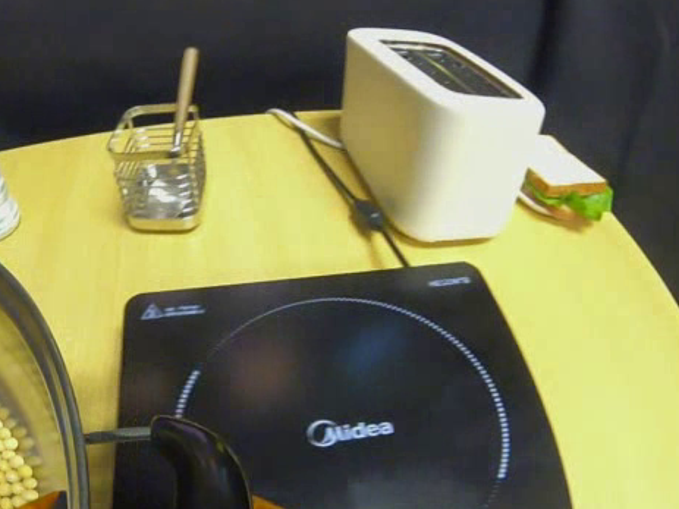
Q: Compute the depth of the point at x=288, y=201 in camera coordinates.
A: 49.7 cm
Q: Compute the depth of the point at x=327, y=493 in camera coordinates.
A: 22.8 cm
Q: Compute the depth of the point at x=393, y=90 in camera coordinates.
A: 41.1 cm
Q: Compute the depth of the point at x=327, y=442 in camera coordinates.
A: 25.2 cm
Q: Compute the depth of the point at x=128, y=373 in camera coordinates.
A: 26.8 cm
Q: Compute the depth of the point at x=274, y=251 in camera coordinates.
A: 43.9 cm
